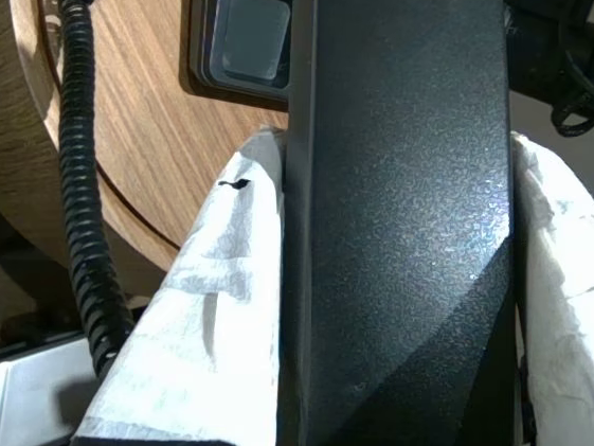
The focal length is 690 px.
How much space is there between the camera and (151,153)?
0.430m

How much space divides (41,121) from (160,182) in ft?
0.277

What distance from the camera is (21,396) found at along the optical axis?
2.293 ft

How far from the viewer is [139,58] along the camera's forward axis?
0.426m

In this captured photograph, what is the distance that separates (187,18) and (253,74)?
5.6 cm

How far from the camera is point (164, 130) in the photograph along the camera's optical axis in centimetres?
43.6

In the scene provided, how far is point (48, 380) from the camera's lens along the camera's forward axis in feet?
2.348

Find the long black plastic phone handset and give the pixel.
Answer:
(397, 147)

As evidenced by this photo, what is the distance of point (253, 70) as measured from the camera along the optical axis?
445mm

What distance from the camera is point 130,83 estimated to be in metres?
0.422

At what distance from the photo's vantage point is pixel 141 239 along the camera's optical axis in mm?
409

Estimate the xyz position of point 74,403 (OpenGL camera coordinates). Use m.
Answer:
(-0.228, -0.186, -0.731)

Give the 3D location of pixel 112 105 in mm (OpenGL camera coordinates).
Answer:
(-109, 70, -414)
